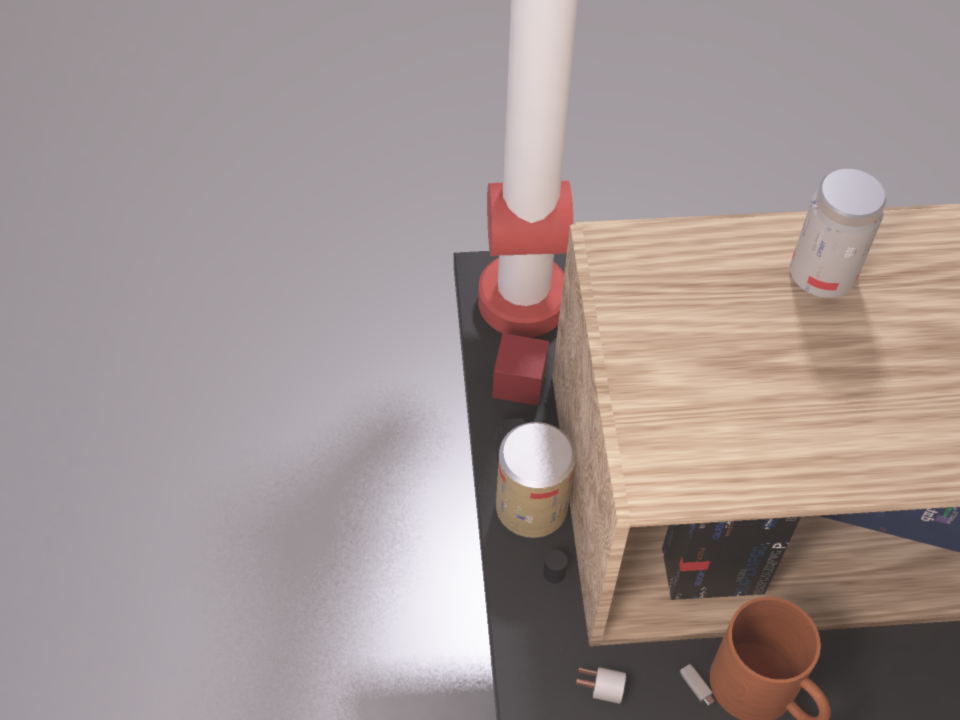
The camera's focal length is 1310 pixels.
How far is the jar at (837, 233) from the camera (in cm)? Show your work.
Real span ≈ 12.0 cm
Edge pixels: (817, 295), (859, 171)
Span in the image = √((859 - 817)² + (295 - 171)²) = 131 px
Distance = focal length · real span / span in the image = 1310 · 12.0 / 131 = 120.0 cm
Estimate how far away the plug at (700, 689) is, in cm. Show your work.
Real span ≈ 4.1 cm
Edge pixels: (684, 667), (711, 703)
Span in the image = √((711 - 684)² + (703 - 667)²) = 45 px
Distance = focal length · real span / span in the image = 1310 · 4.1 / 45 = 119.4 cm
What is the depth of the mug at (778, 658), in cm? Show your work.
Real span ≈ 9.2 cm
Edge pixels: (714, 658), (817, 658)
Span in the image = 817 - 714 = 103 px
Distance = focal length · real span / span in the image = 1310 · 9.2 / 103 = 117.0 cm
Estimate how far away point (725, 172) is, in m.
2.467
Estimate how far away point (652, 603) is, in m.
1.283
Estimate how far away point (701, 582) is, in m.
1.257
